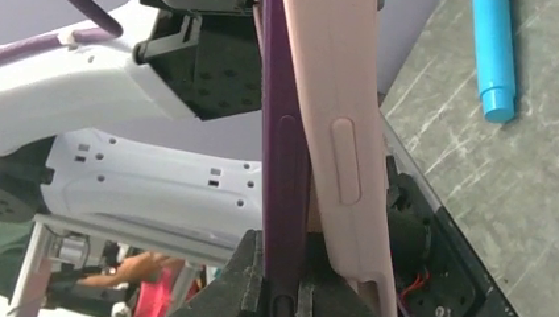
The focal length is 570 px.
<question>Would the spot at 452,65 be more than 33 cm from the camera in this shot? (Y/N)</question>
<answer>Y</answer>
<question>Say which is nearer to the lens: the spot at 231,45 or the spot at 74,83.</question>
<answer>spot at 231,45</answer>
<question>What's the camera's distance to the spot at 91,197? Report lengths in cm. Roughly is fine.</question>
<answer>45</answer>
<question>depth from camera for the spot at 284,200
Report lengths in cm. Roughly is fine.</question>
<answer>10</answer>
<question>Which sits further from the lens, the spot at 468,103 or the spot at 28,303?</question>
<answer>spot at 28,303</answer>
